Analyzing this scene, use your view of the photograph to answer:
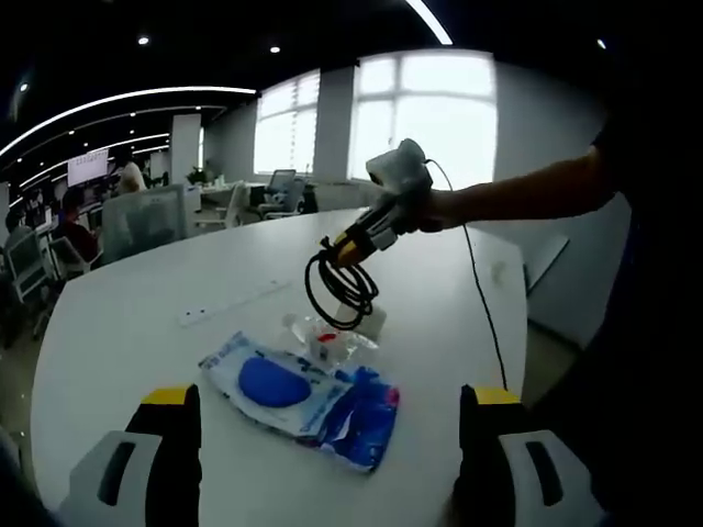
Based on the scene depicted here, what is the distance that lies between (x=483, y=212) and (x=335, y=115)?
2949 mm

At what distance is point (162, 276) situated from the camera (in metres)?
0.557

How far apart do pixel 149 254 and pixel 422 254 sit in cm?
103.5

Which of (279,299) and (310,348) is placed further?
(279,299)

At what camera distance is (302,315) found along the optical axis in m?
0.451

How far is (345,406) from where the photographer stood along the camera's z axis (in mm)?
262

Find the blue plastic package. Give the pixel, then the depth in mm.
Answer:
[303, 395], 285 mm

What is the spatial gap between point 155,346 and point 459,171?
2.393m

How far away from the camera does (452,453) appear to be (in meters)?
0.211

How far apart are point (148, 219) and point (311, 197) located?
4.814 feet

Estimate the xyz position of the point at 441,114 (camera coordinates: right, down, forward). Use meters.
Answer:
(0.955, -1.589, 1.731)

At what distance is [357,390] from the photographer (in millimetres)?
286

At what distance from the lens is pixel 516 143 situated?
4.349ft

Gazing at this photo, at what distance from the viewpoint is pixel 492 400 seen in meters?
0.076

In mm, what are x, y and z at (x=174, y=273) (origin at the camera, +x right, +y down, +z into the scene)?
(-509, -9, 568)

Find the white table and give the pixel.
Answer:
(131, 318)

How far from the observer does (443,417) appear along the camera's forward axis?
0.856ft

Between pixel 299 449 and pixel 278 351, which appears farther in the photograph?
pixel 278 351

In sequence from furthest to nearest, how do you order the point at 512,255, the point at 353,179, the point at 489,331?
the point at 353,179 > the point at 512,255 > the point at 489,331
